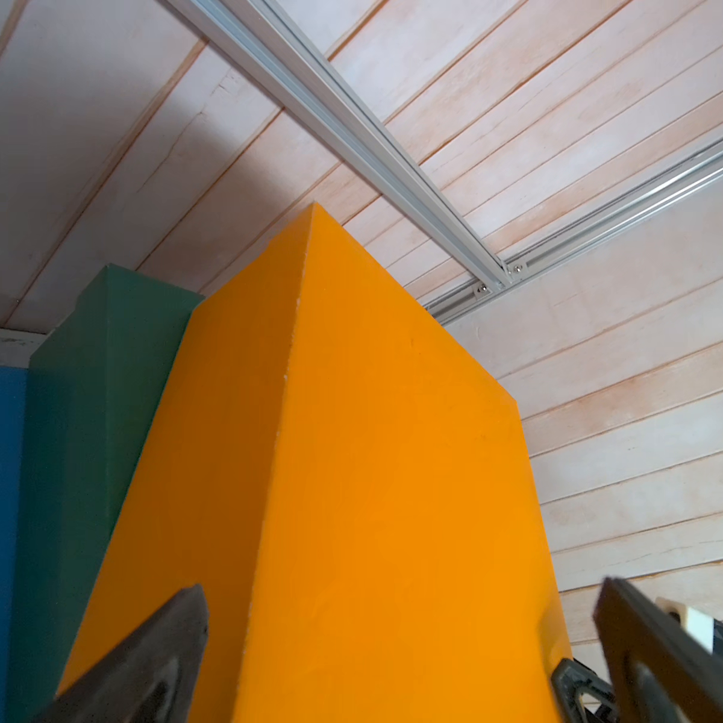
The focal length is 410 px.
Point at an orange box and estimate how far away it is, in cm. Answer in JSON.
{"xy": [331, 490], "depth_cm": 15.9}
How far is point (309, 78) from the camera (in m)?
0.251
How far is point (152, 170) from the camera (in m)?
0.317
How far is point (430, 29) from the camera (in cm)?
29.4
